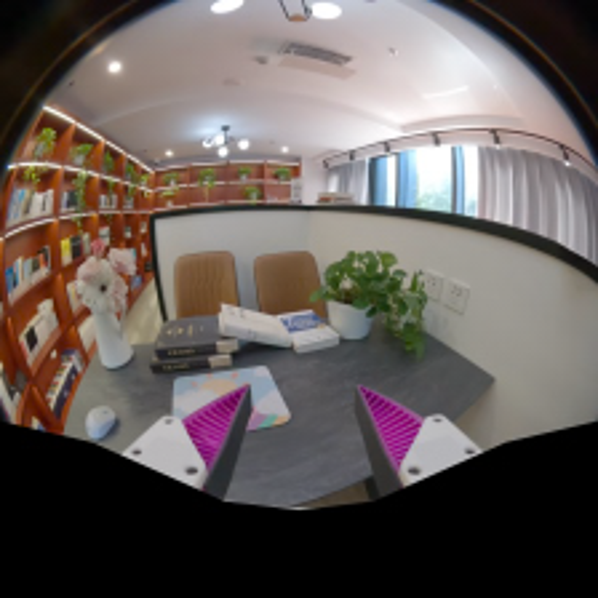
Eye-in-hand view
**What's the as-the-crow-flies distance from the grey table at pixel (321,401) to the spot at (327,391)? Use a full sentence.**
From the grey table at pixel (321,401) to the spot at (327,391) it is 39 mm.

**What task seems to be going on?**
Possibly tidying or handling items on a desk

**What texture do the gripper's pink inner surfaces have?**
Ridged, with parallel ribs

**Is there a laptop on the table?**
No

